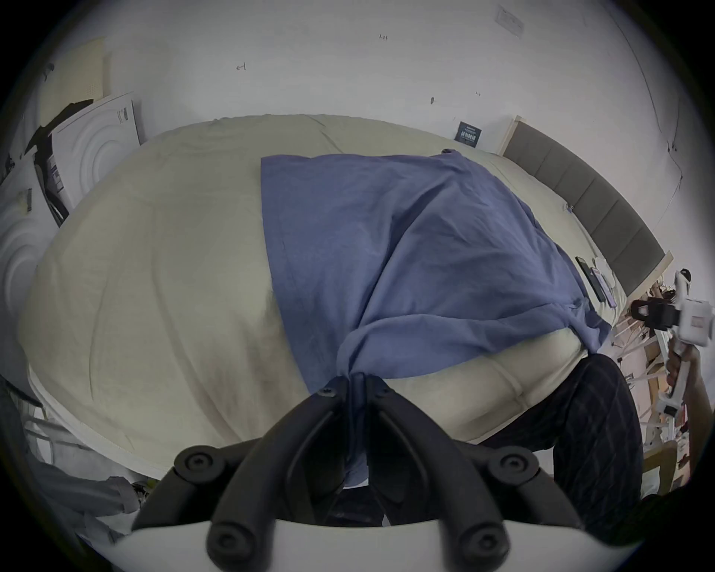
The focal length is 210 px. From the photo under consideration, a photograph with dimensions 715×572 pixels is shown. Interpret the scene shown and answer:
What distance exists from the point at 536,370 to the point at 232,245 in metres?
0.379

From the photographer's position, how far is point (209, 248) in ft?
0.656

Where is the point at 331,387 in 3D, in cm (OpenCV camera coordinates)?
(-1.3, 4.7, 9.2)

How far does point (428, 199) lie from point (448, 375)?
0.273 metres

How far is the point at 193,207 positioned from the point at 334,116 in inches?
31.44

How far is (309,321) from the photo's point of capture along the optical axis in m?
0.174

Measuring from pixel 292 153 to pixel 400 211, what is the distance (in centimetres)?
27.5

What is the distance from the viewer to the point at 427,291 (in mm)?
210

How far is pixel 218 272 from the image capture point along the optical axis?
0.185 meters

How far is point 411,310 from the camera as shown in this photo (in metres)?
0.192

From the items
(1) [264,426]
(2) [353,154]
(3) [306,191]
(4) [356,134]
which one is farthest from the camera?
(4) [356,134]

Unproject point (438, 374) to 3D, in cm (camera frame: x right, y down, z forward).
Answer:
(7.1, 7.7, 16.7)

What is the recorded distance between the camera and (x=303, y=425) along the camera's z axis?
2.48 inches

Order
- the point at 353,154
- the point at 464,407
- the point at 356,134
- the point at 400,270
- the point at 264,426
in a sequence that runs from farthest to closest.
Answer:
the point at 356,134
the point at 353,154
the point at 400,270
the point at 464,407
the point at 264,426

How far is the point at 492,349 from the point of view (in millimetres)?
179

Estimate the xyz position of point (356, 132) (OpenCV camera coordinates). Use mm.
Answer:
(-5, -487, 552)

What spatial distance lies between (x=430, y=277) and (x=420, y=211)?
0.423 feet

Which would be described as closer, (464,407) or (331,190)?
(464,407)

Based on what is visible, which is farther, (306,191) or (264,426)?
(306,191)

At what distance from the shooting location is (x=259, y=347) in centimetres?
15.6

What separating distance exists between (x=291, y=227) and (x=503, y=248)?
0.317 m

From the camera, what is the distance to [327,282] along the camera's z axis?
19.6 cm
